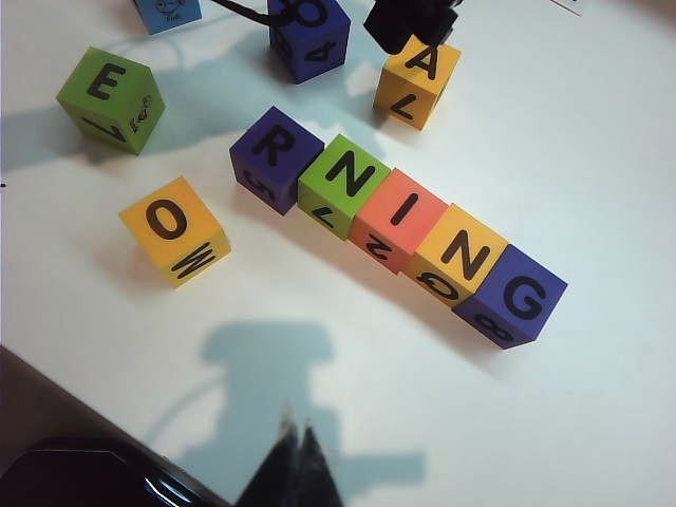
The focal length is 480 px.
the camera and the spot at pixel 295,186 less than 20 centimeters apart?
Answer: no
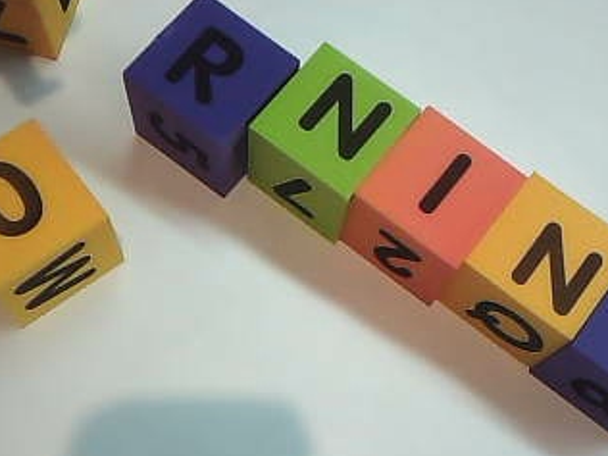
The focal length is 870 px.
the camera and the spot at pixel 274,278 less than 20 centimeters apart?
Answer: no
